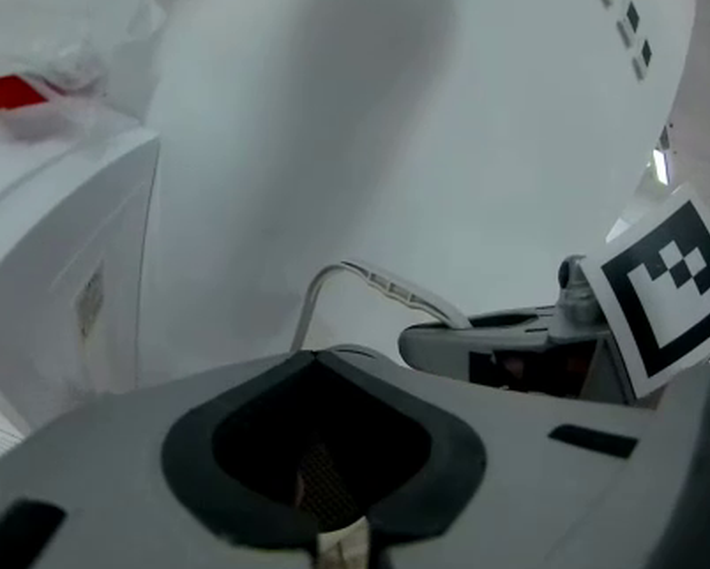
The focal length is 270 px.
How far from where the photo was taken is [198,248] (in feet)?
1.13

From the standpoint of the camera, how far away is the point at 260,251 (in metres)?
0.39

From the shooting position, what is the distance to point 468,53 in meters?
0.27

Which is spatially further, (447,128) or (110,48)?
(447,128)

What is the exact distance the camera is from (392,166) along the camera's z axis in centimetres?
35.9

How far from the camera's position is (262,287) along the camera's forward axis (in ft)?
1.42

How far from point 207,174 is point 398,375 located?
1.038 ft

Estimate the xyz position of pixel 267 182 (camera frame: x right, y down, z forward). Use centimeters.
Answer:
(-11.3, -13.1, 31.5)

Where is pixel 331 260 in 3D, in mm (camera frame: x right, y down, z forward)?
(-39, -39, 441)

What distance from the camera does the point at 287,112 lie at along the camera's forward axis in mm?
261

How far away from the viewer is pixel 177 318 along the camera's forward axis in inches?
16.82

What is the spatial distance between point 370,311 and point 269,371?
47.8 centimetres

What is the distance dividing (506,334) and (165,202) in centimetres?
37.9

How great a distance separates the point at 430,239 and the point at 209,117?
40.7 centimetres

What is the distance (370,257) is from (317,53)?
323 millimetres

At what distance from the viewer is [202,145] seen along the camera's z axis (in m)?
0.25

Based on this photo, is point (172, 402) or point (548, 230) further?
point (548, 230)

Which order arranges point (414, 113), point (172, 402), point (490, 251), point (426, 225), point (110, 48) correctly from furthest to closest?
point (490, 251), point (426, 225), point (414, 113), point (110, 48), point (172, 402)

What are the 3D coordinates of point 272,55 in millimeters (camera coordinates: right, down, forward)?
(-84, -248, 212)

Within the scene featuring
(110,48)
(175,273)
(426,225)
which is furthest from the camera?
(426,225)

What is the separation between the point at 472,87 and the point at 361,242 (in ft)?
0.97

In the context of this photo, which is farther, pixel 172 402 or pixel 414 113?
pixel 414 113

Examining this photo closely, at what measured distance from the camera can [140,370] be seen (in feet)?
1.64
